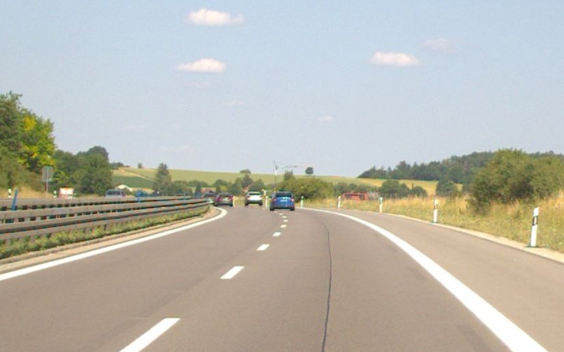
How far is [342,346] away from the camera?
72.3ft

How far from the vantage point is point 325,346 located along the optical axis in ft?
72.4

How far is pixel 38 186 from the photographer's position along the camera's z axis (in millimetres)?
52511

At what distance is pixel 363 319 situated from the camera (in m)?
26.5

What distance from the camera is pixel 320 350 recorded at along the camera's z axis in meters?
21.6

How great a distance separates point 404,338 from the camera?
76.2ft

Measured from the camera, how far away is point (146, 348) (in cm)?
2158
